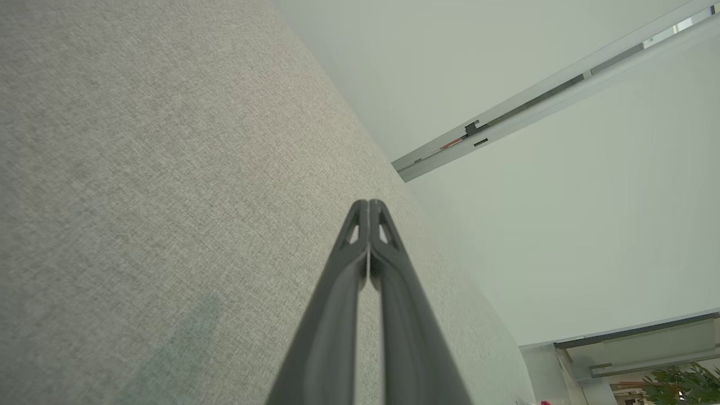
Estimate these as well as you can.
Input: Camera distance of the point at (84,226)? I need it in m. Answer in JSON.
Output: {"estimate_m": 0.115}
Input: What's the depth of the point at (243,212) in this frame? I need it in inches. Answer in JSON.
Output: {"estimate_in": 7.2}
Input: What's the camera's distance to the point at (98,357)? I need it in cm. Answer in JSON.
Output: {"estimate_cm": 10.2}
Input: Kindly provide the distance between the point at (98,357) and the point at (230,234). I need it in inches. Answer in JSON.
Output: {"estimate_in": 3.2}
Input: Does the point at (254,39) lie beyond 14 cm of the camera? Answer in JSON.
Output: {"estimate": true}
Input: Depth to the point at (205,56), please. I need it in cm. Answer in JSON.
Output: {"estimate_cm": 21.4}
